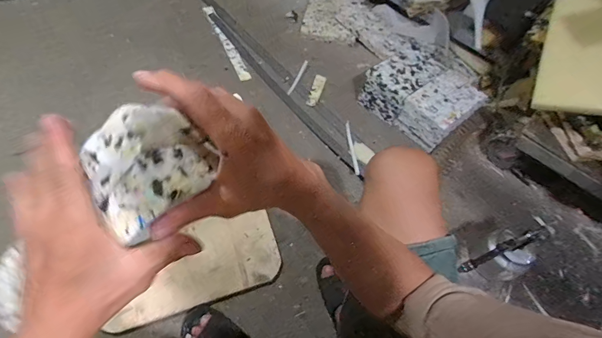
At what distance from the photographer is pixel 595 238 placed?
2.968 feet

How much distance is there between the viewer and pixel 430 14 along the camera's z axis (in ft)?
3.940

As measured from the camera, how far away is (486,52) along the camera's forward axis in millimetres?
1140

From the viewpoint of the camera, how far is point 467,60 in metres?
1.180

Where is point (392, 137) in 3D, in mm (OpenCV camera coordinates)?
(293, -101, 1058)

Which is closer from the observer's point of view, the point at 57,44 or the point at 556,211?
the point at 556,211

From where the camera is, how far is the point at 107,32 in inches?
50.69

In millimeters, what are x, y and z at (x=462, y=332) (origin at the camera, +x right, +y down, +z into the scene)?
(145, 147, 296)

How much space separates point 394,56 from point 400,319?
0.891 meters

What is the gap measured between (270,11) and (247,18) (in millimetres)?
104

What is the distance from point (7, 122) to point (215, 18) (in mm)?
779

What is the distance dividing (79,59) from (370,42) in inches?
42.23

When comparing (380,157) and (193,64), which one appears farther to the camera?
(193,64)

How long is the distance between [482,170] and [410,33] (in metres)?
0.597

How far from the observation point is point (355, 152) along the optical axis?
980 millimetres

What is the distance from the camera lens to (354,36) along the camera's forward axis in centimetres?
125.6

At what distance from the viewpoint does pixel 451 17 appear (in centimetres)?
115.9

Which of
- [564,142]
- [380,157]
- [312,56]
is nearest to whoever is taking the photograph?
[380,157]

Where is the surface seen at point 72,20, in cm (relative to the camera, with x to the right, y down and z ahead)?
(-88.7, -57.7, 128.4)

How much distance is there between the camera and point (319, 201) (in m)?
0.294

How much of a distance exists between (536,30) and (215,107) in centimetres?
98.7

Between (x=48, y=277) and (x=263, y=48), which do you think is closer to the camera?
(x=48, y=277)

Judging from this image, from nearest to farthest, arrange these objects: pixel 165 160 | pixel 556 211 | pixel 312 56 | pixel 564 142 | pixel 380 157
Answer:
pixel 165 160 → pixel 380 157 → pixel 564 142 → pixel 556 211 → pixel 312 56
